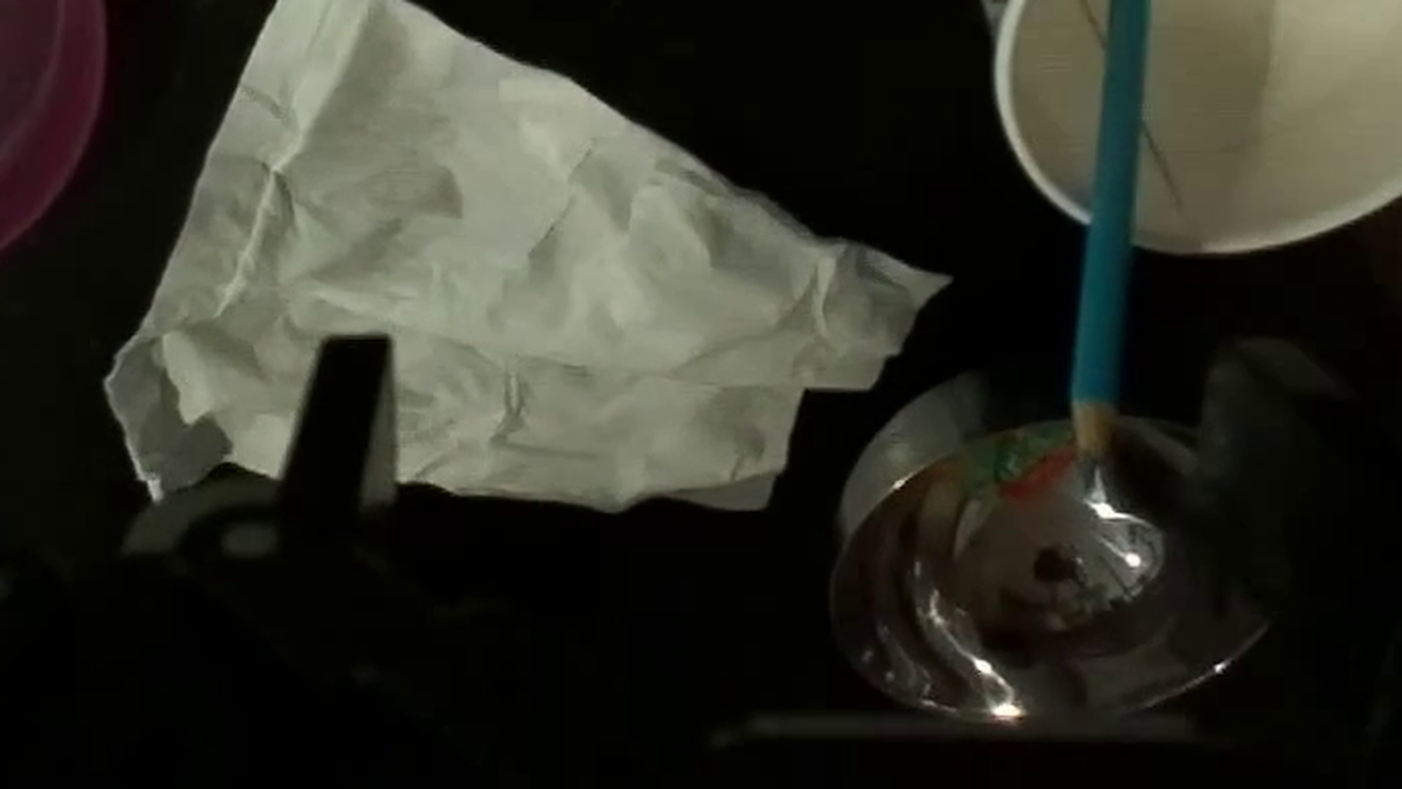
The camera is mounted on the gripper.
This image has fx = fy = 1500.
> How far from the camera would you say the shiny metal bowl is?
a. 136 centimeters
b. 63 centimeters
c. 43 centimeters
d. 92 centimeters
c
